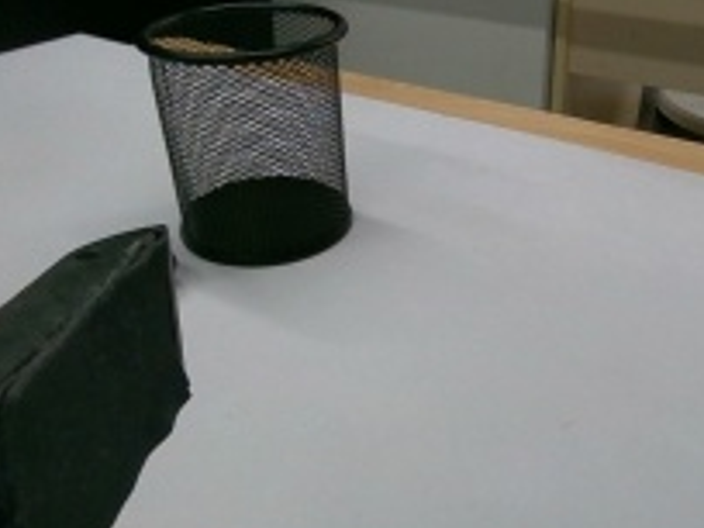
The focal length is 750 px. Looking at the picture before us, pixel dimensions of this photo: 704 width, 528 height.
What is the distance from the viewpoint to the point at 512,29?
1529 mm

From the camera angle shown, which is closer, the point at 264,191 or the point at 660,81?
the point at 264,191

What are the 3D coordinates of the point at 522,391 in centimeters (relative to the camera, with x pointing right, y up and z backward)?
(6.0, -4.4, -26.0)

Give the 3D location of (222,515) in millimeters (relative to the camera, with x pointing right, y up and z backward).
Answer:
(-36, -72, -226)

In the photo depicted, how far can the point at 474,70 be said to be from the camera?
163.1 cm

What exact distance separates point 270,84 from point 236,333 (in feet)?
0.327

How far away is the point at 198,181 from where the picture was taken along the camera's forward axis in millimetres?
330

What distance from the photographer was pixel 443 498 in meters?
0.224

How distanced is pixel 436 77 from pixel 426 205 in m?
1.384

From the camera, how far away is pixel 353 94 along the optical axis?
1.778 feet

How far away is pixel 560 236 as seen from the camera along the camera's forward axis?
35.2cm

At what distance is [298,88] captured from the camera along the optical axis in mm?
309

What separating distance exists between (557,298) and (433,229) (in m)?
0.079

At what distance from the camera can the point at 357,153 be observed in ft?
1.476

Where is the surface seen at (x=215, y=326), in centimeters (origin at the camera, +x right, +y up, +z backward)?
(-5.3, -2.4, -30.6)

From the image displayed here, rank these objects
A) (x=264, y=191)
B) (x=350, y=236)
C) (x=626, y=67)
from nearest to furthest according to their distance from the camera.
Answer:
(x=264, y=191), (x=350, y=236), (x=626, y=67)

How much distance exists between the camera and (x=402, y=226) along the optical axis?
368mm

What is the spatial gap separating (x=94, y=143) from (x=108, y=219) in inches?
4.39

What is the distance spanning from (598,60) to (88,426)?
157.1cm

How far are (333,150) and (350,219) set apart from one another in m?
0.042

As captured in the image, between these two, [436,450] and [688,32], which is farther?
[688,32]

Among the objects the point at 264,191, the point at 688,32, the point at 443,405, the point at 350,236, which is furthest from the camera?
the point at 688,32

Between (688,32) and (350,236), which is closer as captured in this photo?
(350,236)
